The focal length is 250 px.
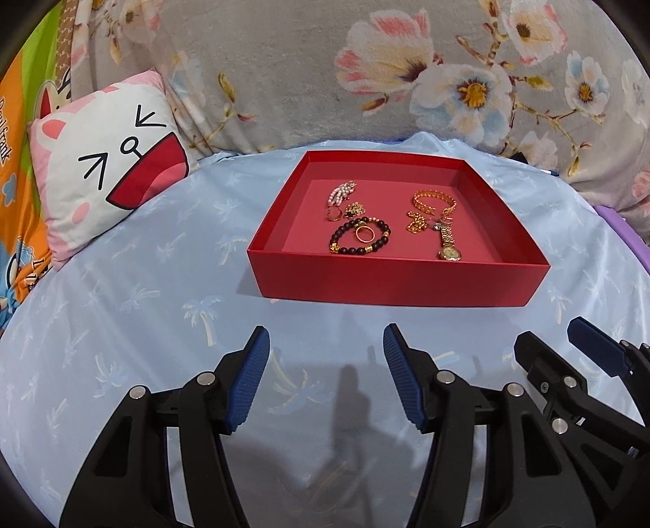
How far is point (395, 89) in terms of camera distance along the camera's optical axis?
36.5cm

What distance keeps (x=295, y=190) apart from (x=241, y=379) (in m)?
0.245

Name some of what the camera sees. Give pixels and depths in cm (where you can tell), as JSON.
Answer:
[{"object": "grey floral blanket", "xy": [366, 61], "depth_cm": 32.8}, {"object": "gold chain bracelet", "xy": [434, 201]}, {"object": "pink bead bracelet", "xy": [340, 192]}, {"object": "black bead bracelet", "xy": [360, 241]}, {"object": "gold watch", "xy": [448, 246], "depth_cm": 23.1}, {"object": "red open box", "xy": [390, 284], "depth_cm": 17.2}]

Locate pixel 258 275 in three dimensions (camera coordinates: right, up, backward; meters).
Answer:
(-0.051, -0.009, -0.184)

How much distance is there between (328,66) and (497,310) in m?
0.450

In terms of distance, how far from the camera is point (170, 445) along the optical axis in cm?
10.3

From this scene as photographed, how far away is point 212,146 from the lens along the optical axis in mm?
487

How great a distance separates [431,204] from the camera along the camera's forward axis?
305 millimetres

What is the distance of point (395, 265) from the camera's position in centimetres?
15.9

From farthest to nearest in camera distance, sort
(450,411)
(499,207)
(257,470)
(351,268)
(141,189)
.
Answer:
(141,189), (499,207), (351,268), (257,470), (450,411)

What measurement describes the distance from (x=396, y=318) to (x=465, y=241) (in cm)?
13.8

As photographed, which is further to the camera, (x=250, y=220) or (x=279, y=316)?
(x=250, y=220)

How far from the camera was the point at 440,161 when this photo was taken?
322mm

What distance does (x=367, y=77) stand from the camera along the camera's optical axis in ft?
1.159

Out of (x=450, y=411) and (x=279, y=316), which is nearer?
(x=450, y=411)

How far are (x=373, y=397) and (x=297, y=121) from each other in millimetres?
484

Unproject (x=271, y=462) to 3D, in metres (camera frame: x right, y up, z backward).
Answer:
(-0.030, -0.111, -0.104)

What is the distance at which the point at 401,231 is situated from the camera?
0.263 metres
